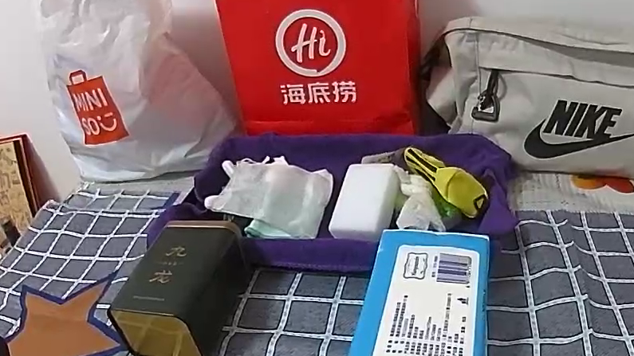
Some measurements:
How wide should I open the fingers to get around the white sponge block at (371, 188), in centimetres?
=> approximately 5.8 centimetres
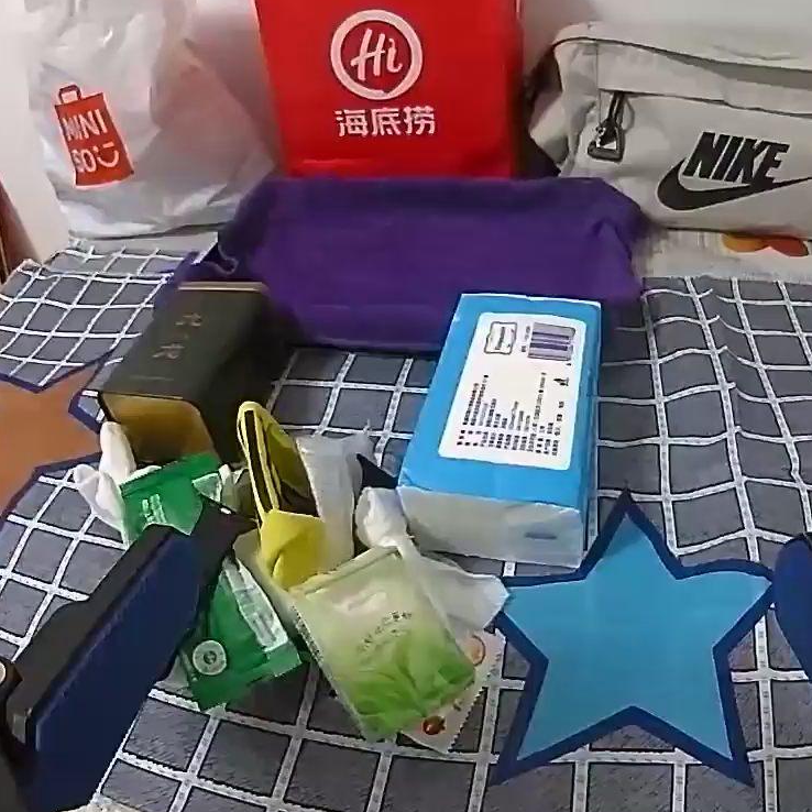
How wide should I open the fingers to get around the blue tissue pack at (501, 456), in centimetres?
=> approximately 9.1 centimetres
